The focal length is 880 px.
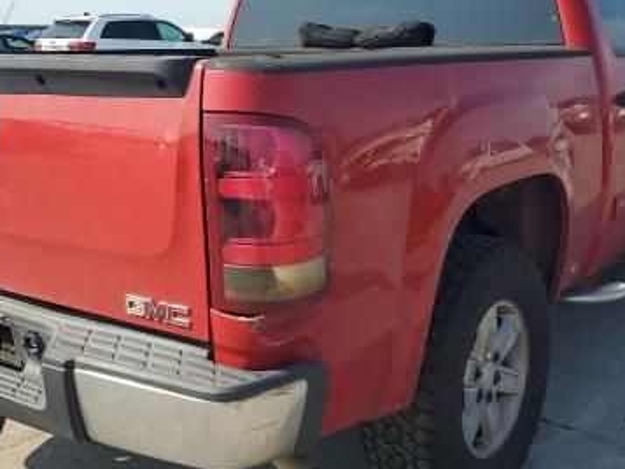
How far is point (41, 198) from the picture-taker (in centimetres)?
235

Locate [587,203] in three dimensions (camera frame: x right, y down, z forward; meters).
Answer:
(1.04, -0.12, 3.32)

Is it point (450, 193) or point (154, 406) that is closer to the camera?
point (154, 406)

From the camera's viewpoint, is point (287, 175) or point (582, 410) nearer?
point (287, 175)

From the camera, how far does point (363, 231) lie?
217 cm

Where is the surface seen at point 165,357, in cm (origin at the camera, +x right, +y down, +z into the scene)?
(-35, 29, 213)

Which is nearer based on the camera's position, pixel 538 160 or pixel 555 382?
pixel 538 160

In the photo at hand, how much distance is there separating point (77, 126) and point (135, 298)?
46cm

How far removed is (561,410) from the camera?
144 inches

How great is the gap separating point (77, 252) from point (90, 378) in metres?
0.35

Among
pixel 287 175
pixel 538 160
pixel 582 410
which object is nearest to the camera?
pixel 287 175

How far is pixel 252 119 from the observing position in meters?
1.96

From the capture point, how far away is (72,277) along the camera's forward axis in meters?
2.35

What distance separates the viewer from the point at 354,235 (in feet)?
7.04

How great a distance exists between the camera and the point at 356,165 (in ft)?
6.96

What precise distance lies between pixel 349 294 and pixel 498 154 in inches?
30.1

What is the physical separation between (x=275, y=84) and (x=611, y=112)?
191 cm

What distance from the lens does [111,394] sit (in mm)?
2118

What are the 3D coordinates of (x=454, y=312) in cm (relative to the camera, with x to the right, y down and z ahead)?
(41, 22, 255)

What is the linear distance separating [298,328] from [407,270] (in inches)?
15.4

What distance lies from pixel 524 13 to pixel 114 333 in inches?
85.6

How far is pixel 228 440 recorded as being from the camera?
2.01 metres

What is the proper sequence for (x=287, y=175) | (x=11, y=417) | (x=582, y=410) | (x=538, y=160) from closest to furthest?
1. (x=287, y=175)
2. (x=11, y=417)
3. (x=538, y=160)
4. (x=582, y=410)
